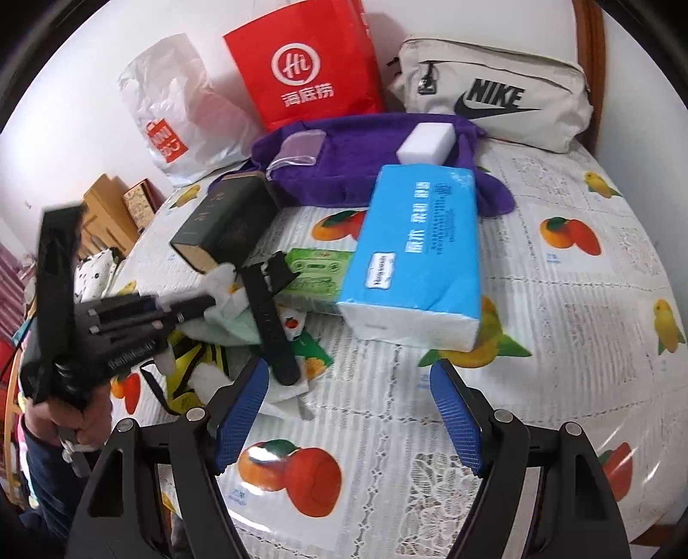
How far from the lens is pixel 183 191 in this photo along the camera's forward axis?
469 millimetres

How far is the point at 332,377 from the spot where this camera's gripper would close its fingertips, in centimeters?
6.9

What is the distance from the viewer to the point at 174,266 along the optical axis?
32.8 centimetres

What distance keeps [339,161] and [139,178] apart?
2.661 ft

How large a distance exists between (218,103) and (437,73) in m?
0.40

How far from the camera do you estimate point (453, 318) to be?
143 millimetres

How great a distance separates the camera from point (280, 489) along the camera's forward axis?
0.15 m

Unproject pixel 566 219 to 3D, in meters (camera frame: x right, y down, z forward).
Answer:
(0.248, -0.083, 0.218)

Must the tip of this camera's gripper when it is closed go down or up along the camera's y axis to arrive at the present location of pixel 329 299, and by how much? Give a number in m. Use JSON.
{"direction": "up", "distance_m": 0.031}

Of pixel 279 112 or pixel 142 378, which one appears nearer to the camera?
pixel 142 378

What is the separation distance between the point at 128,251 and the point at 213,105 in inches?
33.27

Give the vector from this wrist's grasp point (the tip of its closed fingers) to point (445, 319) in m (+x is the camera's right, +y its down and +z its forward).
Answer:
(0.054, -0.021, 0.017)

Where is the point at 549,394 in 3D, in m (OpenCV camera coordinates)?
(0.146, 0.074, 0.141)

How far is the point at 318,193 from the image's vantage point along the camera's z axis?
293 mm

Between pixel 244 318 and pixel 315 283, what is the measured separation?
0.221 feet

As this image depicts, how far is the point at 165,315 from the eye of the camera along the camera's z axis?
159 millimetres

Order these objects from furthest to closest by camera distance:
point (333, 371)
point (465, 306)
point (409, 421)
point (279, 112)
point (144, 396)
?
point (279, 112), point (144, 396), point (333, 371), point (409, 421), point (465, 306)

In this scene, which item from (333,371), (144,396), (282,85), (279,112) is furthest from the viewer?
(279,112)

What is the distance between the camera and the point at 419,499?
128 millimetres

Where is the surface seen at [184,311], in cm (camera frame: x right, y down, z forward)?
(-13.1, 1.5, 18.0)

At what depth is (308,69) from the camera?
322mm

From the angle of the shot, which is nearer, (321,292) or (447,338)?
(447,338)

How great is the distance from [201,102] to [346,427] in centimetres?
54.3

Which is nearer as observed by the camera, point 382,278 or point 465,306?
point 465,306

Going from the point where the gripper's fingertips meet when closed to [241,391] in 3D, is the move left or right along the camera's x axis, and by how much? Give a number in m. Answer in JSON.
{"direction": "left", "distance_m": 0.040}

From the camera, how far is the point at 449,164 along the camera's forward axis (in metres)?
0.29

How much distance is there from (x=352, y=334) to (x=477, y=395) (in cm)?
13.6
